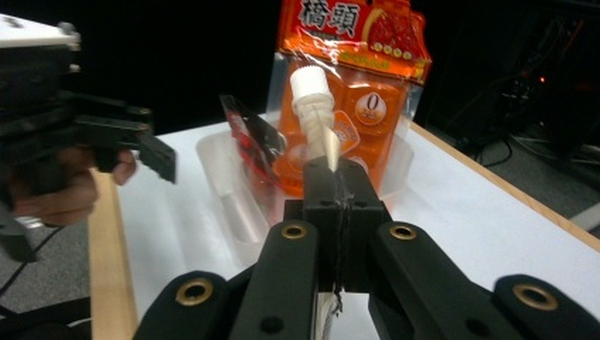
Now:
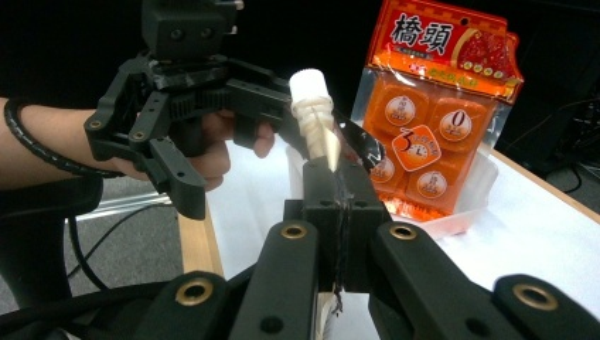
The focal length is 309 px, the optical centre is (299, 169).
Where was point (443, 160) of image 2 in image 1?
[363, 145]
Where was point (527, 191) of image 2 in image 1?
[449, 168]
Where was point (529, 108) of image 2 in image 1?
[464, 85]
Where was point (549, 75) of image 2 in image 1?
[479, 54]
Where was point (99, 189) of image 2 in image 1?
out of view
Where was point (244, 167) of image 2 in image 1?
hidden
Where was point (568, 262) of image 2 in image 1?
[481, 234]
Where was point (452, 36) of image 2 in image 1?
[359, 17]
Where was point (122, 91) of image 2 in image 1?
moved
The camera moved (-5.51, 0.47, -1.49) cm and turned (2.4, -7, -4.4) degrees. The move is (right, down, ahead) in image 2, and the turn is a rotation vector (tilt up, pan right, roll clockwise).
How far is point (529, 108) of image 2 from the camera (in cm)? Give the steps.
Match in image 1: (464, 85)
Lens distortion: small
Corrected for the turn = (464, 85) rotated by (-2.4, 7, 4.4) degrees = (520, 108)
Parallax in x = 520 - 529 = -9 px, too small to triangulate
Estimated depth ≈ 134.2 cm
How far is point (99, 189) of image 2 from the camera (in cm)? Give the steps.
Match in image 1: out of view, so can't triangulate
Estimated depth ≈ 40.8 cm
